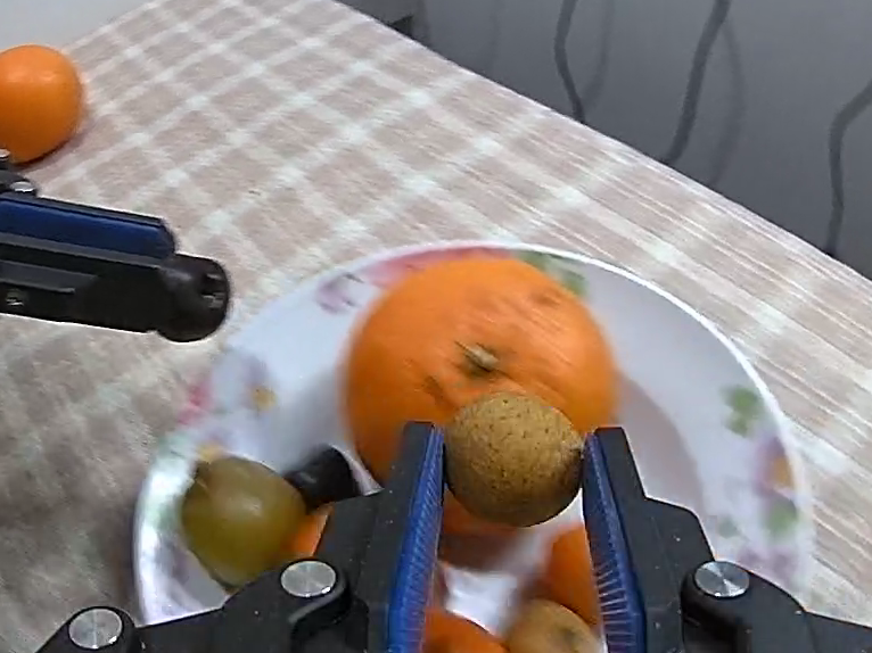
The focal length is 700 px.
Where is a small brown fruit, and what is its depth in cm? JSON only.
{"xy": [513, 452], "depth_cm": 12.1}
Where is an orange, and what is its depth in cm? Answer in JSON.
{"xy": [21, 102], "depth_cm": 29.3}
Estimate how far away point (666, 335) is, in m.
0.207
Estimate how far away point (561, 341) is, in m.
0.168
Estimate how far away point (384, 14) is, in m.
0.634
